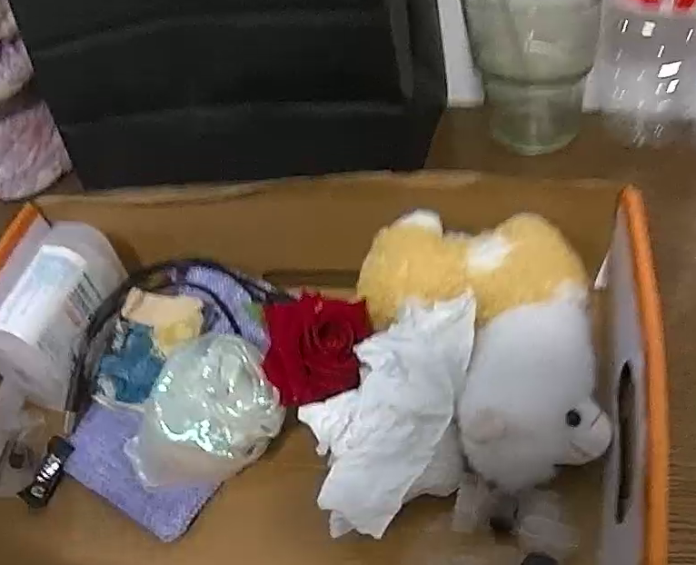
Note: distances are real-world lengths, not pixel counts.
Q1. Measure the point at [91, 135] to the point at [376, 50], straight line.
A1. I get 21.8 centimeters.

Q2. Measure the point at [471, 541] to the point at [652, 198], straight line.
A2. I get 24.4 centimeters.

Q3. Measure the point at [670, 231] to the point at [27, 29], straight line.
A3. I get 41.9 centimeters.

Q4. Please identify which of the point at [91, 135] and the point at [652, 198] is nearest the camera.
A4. The point at [652, 198] is closer to the camera.

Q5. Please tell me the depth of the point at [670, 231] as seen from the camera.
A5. Approximately 35.8 centimeters.

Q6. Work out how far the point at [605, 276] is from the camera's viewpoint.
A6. Estimated at 30.9 centimeters.

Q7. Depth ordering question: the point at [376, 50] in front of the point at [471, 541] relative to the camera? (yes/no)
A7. No.

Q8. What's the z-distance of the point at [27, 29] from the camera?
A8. It's about 39.2 centimeters away.

